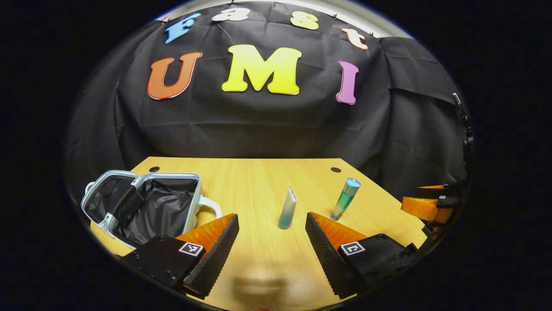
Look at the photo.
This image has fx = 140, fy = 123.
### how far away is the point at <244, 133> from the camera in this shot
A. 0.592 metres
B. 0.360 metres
A. 0.592 metres

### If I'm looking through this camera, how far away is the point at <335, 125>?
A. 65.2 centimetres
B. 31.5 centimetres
A. 65.2 centimetres

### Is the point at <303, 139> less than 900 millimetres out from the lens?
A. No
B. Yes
B. Yes

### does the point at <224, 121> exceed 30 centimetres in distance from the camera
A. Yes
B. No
A. Yes

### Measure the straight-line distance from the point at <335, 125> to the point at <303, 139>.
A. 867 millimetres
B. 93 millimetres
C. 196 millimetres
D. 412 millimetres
C. 196 millimetres

